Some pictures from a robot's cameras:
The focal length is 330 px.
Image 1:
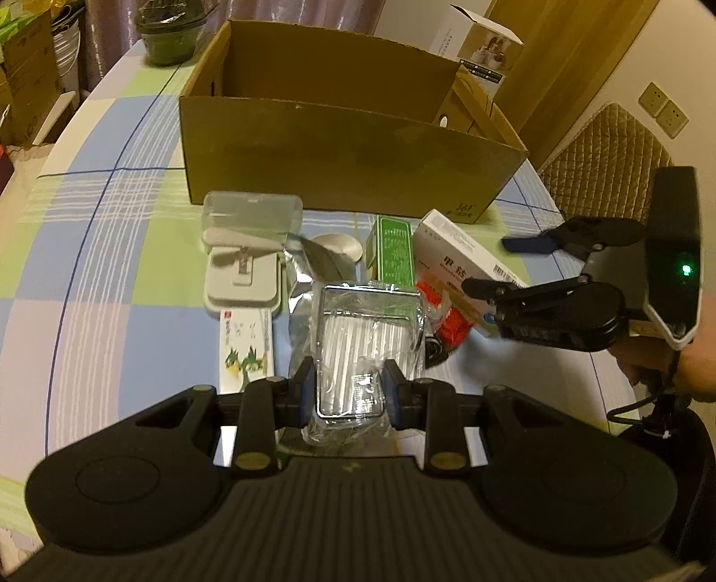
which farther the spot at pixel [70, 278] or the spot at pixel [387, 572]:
the spot at pixel [70, 278]
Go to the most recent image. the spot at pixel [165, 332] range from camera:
25 centimetres
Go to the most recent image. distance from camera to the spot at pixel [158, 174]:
31 centimetres
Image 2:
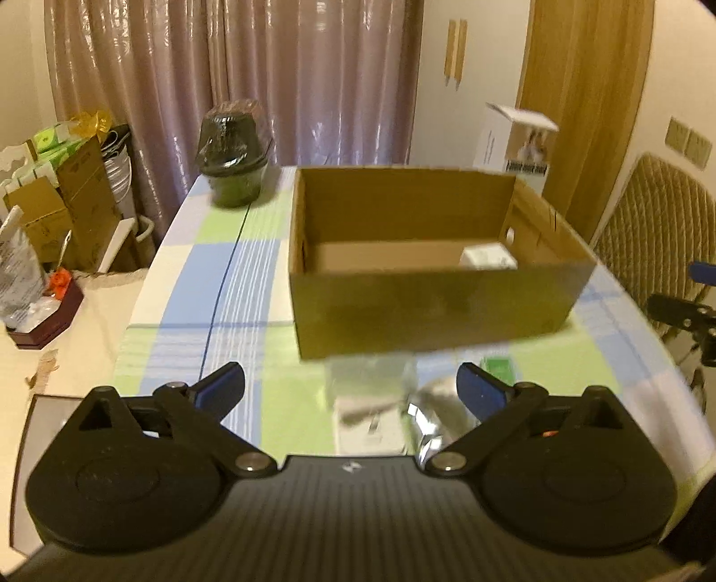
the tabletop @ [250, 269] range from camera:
47 centimetres
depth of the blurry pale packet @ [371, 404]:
31 centimetres
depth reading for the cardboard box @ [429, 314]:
33 centimetres
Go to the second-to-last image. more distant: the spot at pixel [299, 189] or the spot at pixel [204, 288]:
the spot at pixel [299, 189]
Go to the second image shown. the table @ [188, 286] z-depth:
44 centimetres
